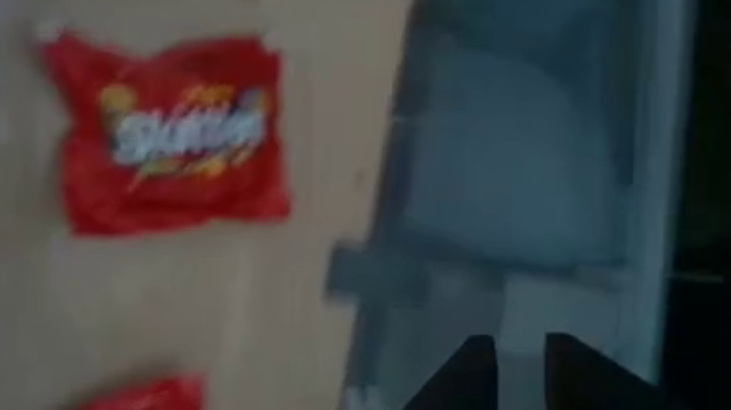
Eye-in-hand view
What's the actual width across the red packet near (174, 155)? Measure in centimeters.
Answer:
~7.2 cm
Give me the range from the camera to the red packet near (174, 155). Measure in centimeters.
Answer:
~20.8 cm
